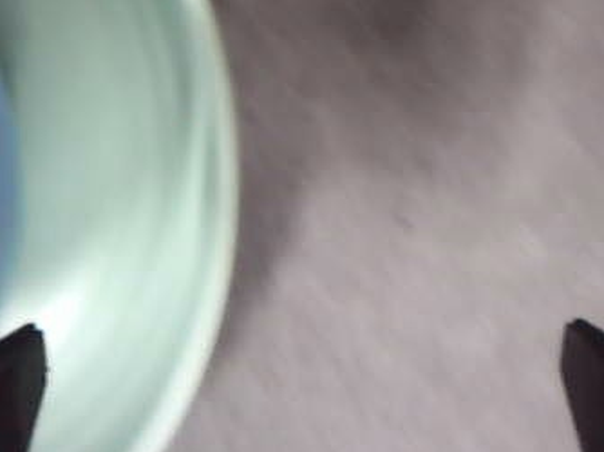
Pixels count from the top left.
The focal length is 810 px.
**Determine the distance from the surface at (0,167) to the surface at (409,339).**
8.7 centimeters

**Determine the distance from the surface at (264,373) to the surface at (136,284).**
3.4 centimeters

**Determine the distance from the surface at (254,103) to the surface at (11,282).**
6.9 centimeters

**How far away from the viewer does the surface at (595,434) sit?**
11.3 centimeters

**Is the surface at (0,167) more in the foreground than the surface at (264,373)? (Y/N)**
Y

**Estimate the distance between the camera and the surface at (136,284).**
17.1 centimeters

